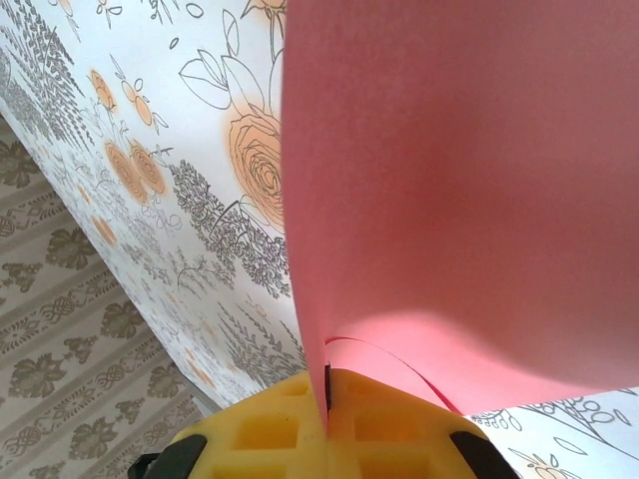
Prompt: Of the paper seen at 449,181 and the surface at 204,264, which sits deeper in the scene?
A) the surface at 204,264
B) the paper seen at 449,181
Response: A) the surface at 204,264

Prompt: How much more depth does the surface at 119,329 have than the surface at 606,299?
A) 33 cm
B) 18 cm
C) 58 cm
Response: C) 58 cm

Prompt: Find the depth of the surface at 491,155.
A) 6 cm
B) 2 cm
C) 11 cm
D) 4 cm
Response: A) 6 cm

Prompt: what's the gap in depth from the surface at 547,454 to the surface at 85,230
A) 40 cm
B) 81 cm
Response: A) 40 cm

